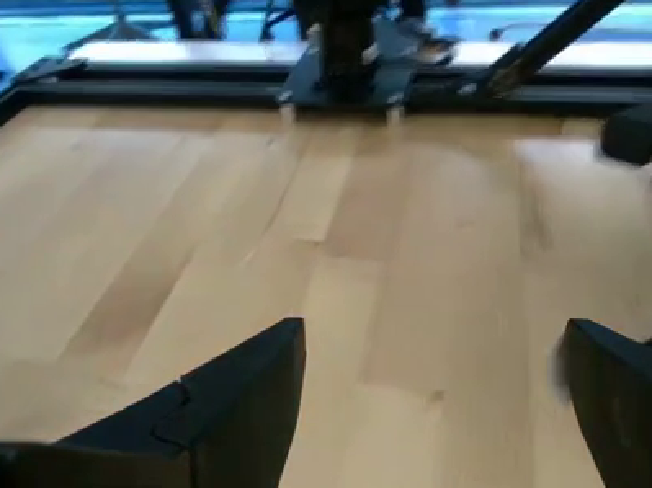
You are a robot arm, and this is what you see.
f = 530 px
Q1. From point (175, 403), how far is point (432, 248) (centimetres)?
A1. About 32.9cm

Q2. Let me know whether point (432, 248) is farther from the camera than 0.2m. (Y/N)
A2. Y

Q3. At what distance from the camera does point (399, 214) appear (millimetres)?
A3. About 417mm

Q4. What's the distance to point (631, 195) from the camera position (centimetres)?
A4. About 40.7cm

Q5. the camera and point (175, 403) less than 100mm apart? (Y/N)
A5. Y

